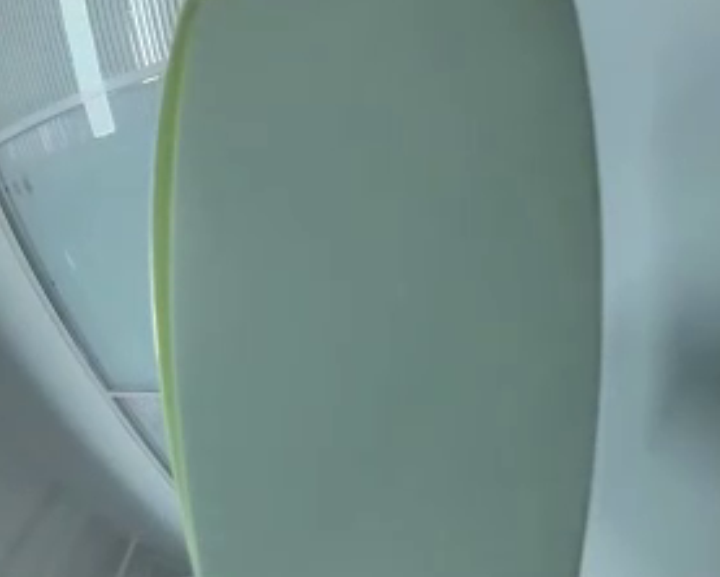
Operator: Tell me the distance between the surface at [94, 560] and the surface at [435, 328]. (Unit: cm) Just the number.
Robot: 330.3
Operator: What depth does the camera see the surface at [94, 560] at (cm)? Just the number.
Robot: 206.0
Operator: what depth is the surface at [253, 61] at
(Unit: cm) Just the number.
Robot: 7.8
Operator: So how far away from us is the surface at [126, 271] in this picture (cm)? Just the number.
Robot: 116.3
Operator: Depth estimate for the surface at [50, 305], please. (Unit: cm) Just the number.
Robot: 126.1
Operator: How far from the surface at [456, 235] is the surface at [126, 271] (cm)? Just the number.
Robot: 132.8
